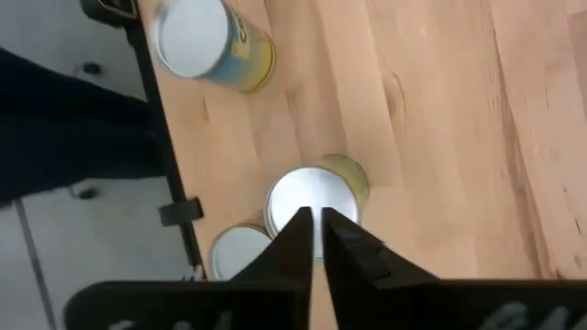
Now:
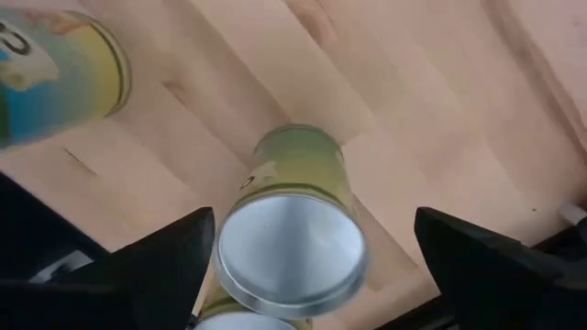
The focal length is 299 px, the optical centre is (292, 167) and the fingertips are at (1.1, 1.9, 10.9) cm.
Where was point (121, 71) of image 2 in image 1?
[269, 71]
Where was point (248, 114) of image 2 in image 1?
[323, 135]
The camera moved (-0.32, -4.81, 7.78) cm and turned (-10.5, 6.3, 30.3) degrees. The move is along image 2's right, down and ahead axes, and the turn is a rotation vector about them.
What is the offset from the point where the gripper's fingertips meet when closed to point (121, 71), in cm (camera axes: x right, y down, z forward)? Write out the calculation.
Match in image 1: (269, 71)
Lens distortion: small
Without the rotation = (269, 71) rotated by (10.5, -6.3, -30.3) degrees = (169, 43)
Parallax in x = 169 − 121 = 48 px
Pixels from centre = 169 − 292 = -123 px
Depth = (focal length × move right − pixels from centre × move ahead) ÷ parallax = (299 × (-0.32) − (-123) × 7.78) ÷ 48 = (-95.68 − (-956.94)) ÷ 48 = 861.26 ÷ 48 = 17.9 cm
Right of the camera = (x − centre x) × depth ÷ focal length = (121 − 292) × 17.9 ÷ 299 = -10.2 cm
Down from the camera = (y − centre y) × depth ÷ focal length = (71 − 167) × 17.9 ÷ 299 = -5.7 cm
Offset = (right, down, depth) − fingertips = (-10.2, -5.7, 17.9) − (1.1, 1.9, 10.9) = (-11.3, -7.6, 7.0) cm
Between the fingers? no
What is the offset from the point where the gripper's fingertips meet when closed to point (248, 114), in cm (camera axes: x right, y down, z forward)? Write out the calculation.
Match in image 1: (323, 135)
Lens distortion: small
Without the rotation = (323, 135) rotated by (10.5, -6.3, -30.3) degrees = (256, 77)
Parallax in y = 77 − 114 = -37 px
Pixels from centre = 77 − 167 = -90 px
Depth = (focal length × move down − pixels from centre × move ahead) ÷ parallax = (299 × (-4.81) − (-90) × 7.78) ÷ (-37) = (-1438.19 − (-700.2)) ÷ (-37) = -737.99 ÷ (-37) = 19.9 cm
Right of the camera = (x − centre x) × depth ÷ focal length = (248 − 292) × 19.9 ÷ 299 = -2.9 cm
Down from the camera = (y − centre y) × depth ÷ focal length = (114 − 167) × 19.9 ÷ 299 = -3.5 cm
Offset = (right, down, depth) − fingertips = (-2.9, -3.5, 19.9) − (1.1, 1.9, 10.9) = (-4.0, -5.4, 9.0) cm
Between the fingers? no
